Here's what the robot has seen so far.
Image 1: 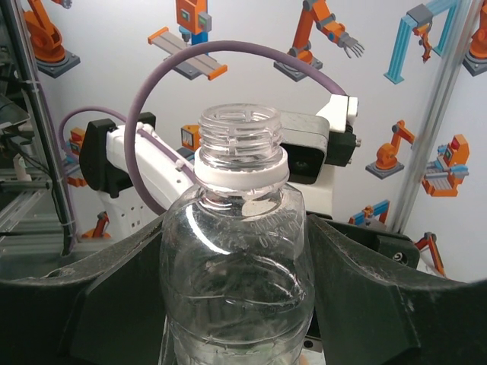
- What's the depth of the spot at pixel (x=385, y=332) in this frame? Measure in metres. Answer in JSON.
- {"value_m": 0.07}
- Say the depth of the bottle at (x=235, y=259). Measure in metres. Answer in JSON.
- {"value_m": 0.10}
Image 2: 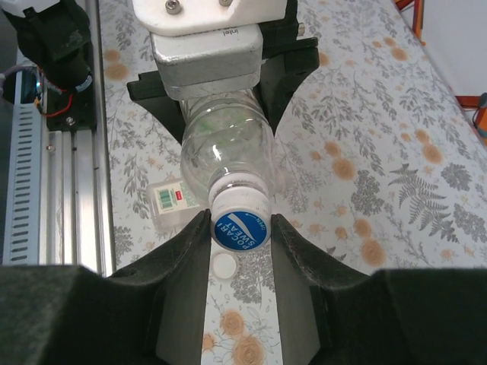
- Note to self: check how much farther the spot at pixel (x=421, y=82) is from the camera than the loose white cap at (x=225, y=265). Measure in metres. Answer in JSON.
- {"value_m": 0.23}
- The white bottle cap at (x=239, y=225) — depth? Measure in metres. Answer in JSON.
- {"value_m": 0.14}
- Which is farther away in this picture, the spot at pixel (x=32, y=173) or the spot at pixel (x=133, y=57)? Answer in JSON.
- {"value": "spot at pixel (x=133, y=57)"}
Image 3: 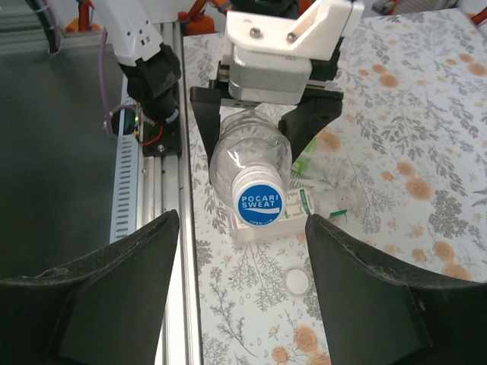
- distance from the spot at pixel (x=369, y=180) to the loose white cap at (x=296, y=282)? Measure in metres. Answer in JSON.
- {"value_m": 0.22}
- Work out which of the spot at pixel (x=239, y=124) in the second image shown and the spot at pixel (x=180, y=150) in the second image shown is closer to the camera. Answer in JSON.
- {"value": "spot at pixel (x=239, y=124) in the second image shown"}
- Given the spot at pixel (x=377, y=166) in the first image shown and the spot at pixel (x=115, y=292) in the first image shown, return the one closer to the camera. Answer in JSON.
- {"value": "spot at pixel (x=115, y=292) in the first image shown"}
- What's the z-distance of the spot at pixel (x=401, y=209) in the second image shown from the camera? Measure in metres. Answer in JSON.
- {"value_m": 0.50}
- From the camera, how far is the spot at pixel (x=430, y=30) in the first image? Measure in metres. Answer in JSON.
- {"value_m": 0.73}
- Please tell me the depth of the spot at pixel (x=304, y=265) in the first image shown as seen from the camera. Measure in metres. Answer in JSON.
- {"value_m": 0.11}
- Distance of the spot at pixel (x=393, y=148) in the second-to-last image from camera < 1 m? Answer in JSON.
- {"value": true}
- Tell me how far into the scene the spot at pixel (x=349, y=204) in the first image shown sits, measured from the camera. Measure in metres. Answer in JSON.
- {"value_m": 0.96}
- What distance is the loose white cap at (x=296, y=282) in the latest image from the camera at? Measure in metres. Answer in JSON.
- {"value_m": 0.43}
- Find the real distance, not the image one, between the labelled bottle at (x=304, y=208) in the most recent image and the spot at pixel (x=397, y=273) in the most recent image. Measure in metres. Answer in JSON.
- {"value_m": 0.36}
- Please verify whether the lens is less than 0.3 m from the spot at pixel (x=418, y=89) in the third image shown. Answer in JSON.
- {"value": false}
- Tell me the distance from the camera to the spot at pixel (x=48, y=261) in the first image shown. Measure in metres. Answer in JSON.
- {"value_m": 0.80}
